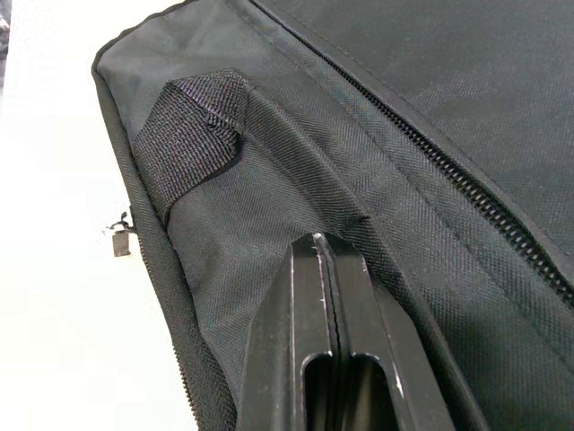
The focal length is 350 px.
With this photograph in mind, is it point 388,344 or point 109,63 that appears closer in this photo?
point 388,344

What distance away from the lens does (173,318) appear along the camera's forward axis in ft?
0.342

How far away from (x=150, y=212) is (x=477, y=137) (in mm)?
109

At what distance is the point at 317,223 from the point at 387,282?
0.027 meters

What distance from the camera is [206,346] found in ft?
0.319

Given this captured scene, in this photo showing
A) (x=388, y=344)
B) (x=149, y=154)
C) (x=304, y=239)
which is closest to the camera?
(x=388, y=344)

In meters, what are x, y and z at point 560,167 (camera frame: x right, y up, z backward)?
(0.069, 0.012, -0.087)

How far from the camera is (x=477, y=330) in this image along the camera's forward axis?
0.249 feet

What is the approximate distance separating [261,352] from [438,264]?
46 mm

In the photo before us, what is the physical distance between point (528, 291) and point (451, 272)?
0.051 feet

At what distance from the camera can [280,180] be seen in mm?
111

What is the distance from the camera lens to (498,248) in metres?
0.079

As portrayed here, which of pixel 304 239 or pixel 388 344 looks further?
pixel 304 239

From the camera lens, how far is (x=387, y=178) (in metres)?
0.093

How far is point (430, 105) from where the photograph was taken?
0.105m

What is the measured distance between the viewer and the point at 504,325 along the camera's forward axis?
7.5 centimetres

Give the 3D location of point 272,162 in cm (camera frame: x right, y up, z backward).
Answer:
(-0.4, 1.8, -11.4)

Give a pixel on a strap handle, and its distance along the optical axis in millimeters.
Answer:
[193,130], 124 millimeters
